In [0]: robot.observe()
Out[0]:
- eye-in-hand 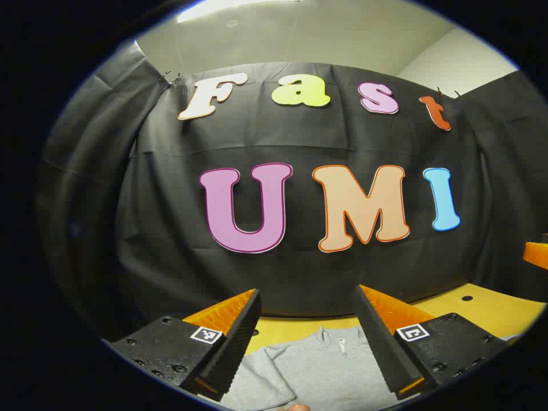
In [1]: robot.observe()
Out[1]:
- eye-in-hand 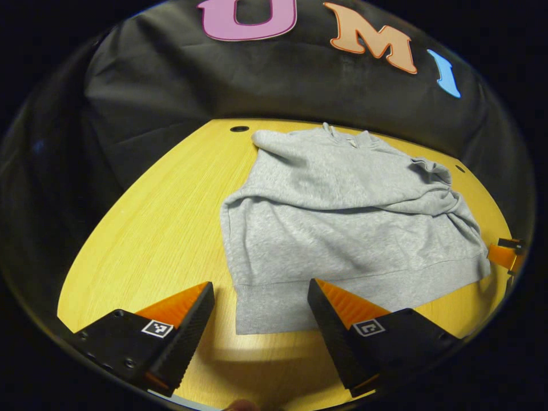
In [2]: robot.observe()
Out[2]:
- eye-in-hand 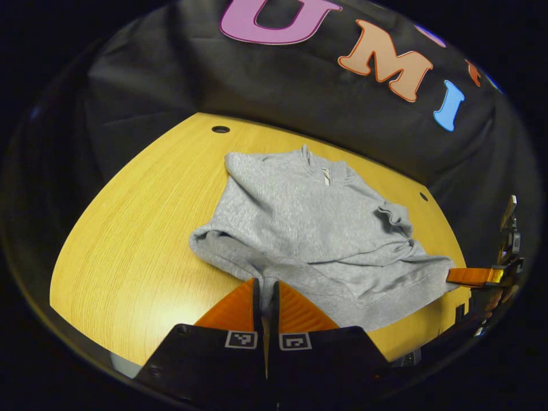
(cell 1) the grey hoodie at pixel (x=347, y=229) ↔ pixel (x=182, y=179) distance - 25.7 centimeters
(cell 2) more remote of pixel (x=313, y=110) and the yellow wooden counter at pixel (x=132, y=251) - Pixel (x=313, y=110)
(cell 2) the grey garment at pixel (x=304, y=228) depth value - 25.2 centimeters
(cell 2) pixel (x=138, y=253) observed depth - 18.4 centimeters
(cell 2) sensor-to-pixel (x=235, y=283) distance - 20.3 centimeters
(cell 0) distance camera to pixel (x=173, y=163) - 61.5 centimeters
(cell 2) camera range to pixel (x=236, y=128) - 48.7 centimeters
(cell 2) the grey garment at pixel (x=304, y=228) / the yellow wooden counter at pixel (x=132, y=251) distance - 24.2 centimeters
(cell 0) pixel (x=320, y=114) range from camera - 58.7 centimeters
